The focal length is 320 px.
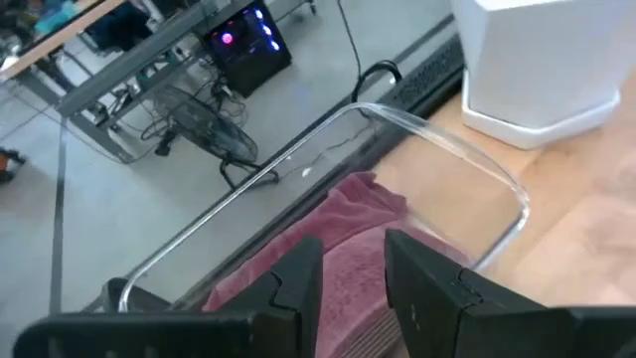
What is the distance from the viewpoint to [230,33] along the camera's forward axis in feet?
6.695

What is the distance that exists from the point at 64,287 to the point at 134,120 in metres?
1.244

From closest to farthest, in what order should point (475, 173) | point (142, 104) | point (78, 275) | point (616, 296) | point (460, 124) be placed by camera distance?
point (616, 296)
point (475, 173)
point (460, 124)
point (78, 275)
point (142, 104)

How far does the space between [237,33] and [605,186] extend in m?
2.185

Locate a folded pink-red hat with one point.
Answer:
(333, 239)

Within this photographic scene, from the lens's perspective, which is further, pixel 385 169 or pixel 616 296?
pixel 385 169

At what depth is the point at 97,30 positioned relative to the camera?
2.155 metres

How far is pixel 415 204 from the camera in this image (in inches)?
11.99

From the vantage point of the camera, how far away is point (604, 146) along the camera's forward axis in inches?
10.73

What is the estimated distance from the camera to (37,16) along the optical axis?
6.112 ft

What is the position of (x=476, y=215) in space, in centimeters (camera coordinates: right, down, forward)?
(13.5, 2.9, 27.7)

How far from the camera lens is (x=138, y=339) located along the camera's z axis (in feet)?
0.117

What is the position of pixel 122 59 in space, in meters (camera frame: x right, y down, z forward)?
(-1.259, -0.782, 2.027)

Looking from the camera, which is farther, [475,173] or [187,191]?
[187,191]

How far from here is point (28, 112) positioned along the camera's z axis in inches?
139.42

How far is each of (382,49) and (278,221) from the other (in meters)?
1.969

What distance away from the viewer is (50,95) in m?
1.898

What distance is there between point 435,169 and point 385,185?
2.05 inches
